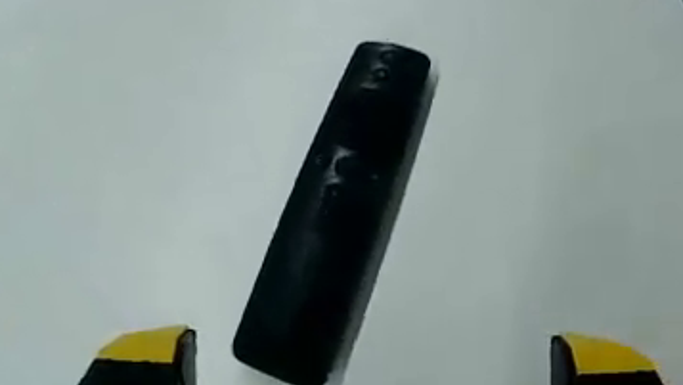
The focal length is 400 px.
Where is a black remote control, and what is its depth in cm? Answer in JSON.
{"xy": [299, 317], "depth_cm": 13.3}
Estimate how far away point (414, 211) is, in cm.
16.5
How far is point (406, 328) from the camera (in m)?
0.142
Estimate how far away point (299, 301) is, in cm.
13.6
